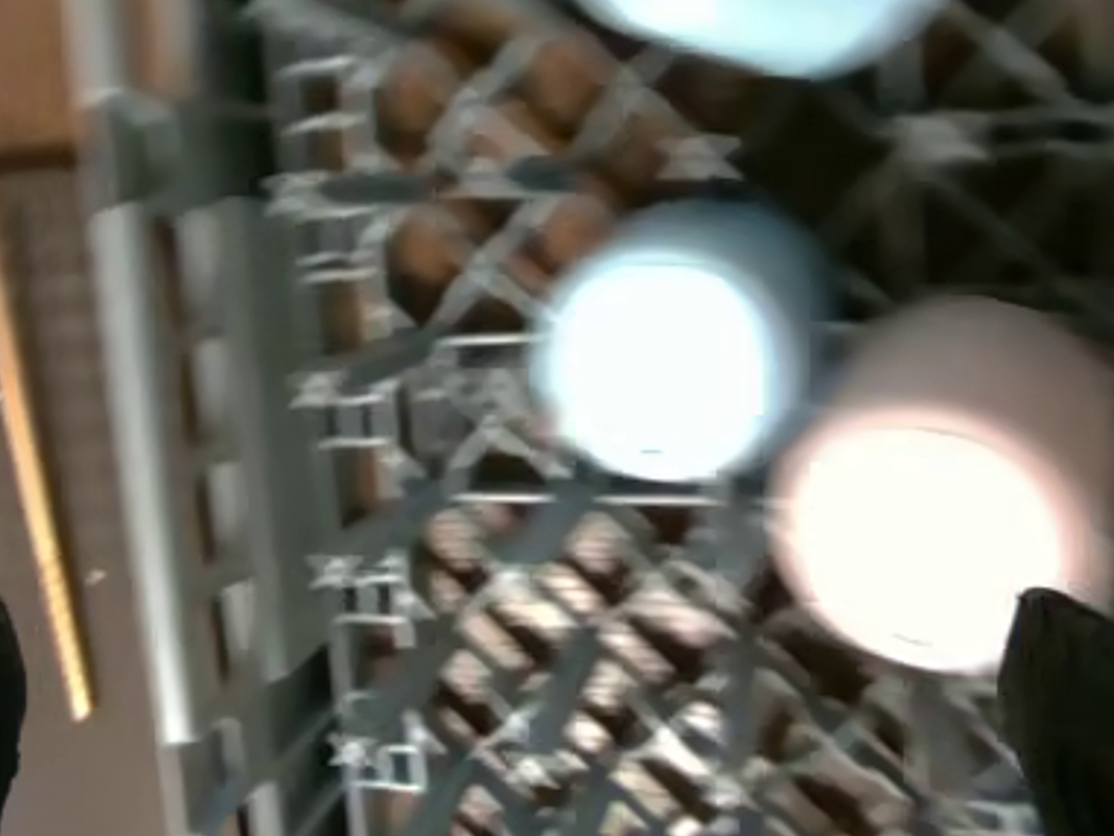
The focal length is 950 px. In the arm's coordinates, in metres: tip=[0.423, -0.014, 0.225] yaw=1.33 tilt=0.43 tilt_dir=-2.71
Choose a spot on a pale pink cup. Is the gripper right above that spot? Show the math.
Pale pink cup: pixel (948, 492)
Spot straight below the gripper: (675, 430)
Gap right in the picture: about 0.055 m
Gap up in the picture: about -0.005 m
Picture right, in the arm's axes = (cos(yaw), sin(yaw)) = (cos(1.33), sin(1.33)) = (0.238, 0.971)
Picture up, in the arm's axes = (-sin(yaw), cos(yaw)) = (-0.971, 0.238)
Move = gap right * picture right + gap up * picture up = 0.055 * (0.238, 0.971) + (-0.005) * (-0.971, 0.238) = (0.018, 0.052) m
New position = tip + move = (0.423, -0.014) + (0.018, 0.052) = (0.441, 0.038) m
Distance to move = sqrt(0.018^2 + 0.052^2) = 0.055 m
Lined up (within 0.02 m)? 0.055 >= 0.02, so no
